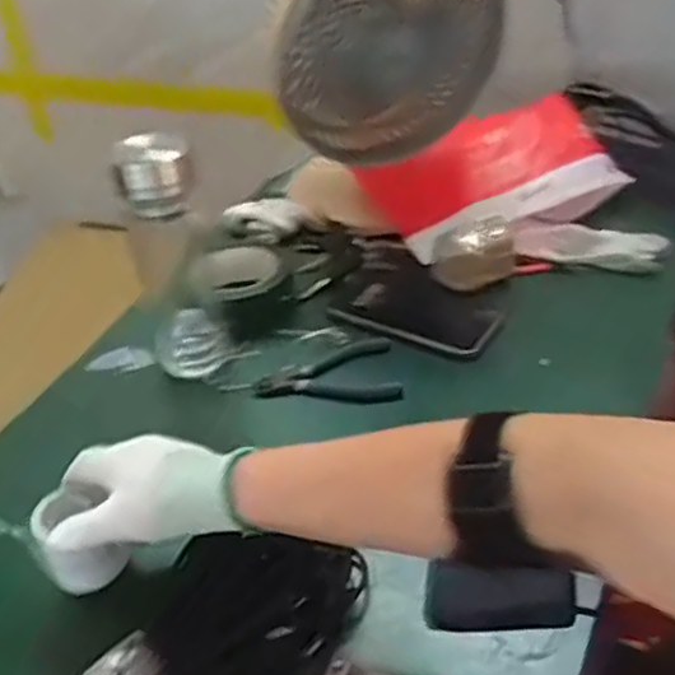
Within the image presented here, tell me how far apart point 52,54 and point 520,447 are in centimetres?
138.0

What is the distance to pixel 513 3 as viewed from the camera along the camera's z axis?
117.6 cm

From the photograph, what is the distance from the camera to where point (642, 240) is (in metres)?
0.811

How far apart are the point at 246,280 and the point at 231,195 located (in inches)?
29.59

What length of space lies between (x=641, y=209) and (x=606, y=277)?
0.104 meters

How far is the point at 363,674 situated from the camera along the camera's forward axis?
1.609 feet

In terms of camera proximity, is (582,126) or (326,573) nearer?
(326,573)

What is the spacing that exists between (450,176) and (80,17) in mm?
847

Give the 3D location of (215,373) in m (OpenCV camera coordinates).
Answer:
(-0.108, 0.033, 0.740)

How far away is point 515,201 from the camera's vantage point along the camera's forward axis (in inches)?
33.51

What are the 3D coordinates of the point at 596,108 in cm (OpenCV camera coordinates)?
(28.1, -24.7, 91.3)

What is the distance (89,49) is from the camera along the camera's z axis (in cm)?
147.4

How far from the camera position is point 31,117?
1626mm

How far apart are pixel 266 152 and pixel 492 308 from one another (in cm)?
73.6

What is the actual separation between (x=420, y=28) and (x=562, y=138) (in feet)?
0.725

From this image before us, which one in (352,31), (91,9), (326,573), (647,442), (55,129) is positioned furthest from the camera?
(55,129)

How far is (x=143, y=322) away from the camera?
2.811 ft

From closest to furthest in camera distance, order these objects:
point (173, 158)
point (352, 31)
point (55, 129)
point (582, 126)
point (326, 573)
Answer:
point (326, 573), point (173, 158), point (352, 31), point (582, 126), point (55, 129)

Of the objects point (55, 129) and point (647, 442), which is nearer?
point (647, 442)

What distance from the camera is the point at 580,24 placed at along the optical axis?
3.853ft

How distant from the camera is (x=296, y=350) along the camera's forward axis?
73.8cm

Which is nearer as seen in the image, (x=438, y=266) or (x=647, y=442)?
(x=647, y=442)

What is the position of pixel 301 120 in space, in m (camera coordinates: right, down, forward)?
(-0.036, -0.215, 0.838)
